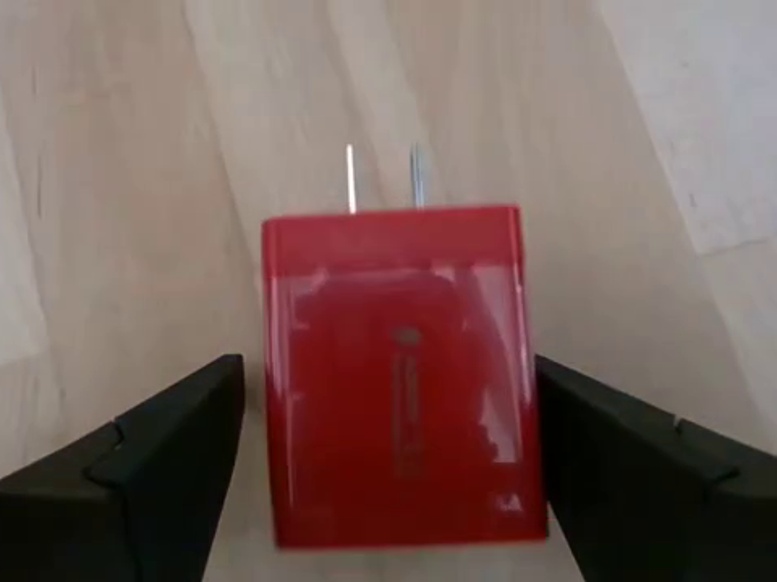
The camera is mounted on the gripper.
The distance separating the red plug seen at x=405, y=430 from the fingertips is 1.0 in.
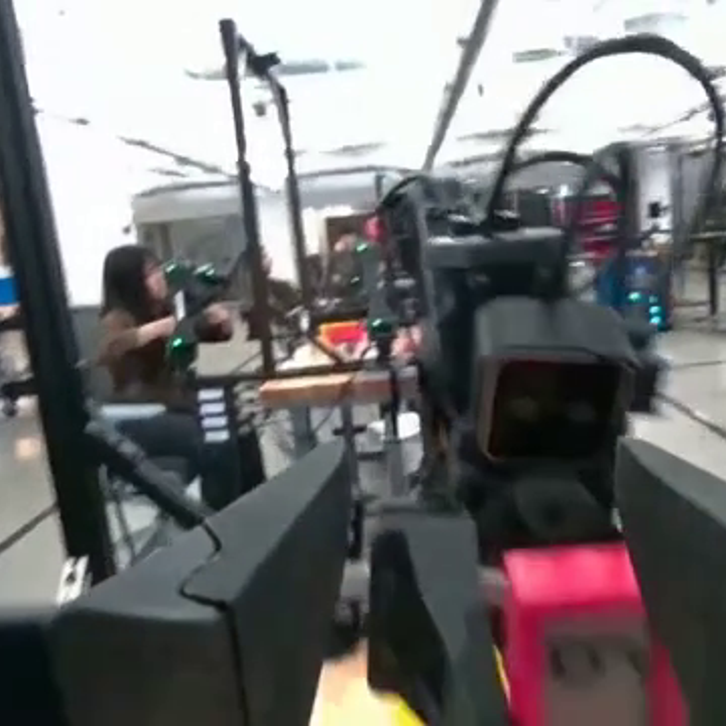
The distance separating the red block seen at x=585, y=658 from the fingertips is 2.7 in.
